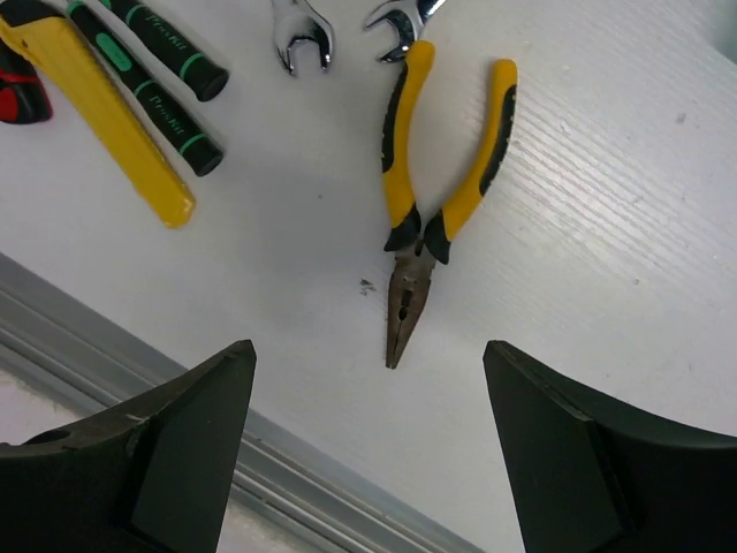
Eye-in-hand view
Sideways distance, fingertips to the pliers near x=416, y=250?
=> 0.024 metres right, approximately.
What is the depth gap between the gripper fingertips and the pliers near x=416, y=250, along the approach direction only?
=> About 0.083 metres along the axis.
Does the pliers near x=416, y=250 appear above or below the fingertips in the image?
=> The pliers near x=416, y=250 appears above the fingertips in the image.
